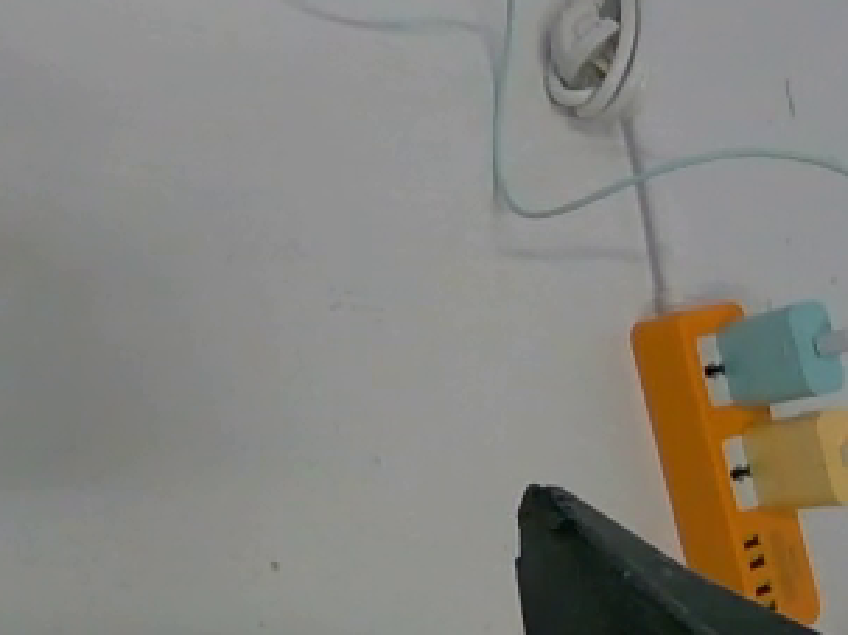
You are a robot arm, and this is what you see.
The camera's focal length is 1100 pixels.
Where in the image do you see a teal adapter, and how far from the camera (in mm)?
(773, 353), 495 millimeters
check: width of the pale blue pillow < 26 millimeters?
not in frame
